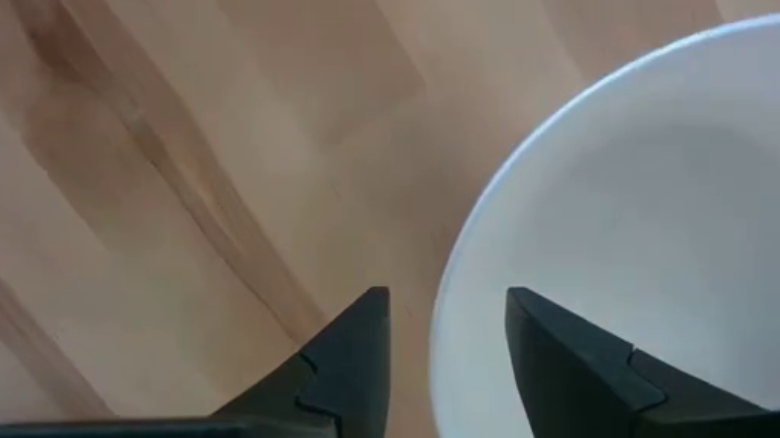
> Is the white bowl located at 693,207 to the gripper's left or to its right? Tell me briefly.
Right!
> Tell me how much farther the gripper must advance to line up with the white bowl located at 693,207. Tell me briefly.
5.6 cm from the fingertips.
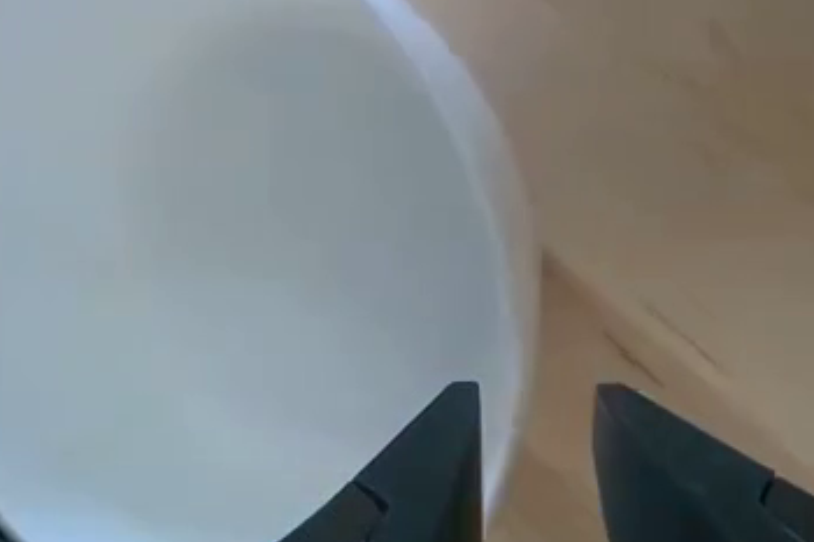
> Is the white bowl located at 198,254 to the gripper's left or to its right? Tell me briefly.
Left!
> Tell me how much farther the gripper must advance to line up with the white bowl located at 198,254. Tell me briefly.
10.0 cm from the fingertips.
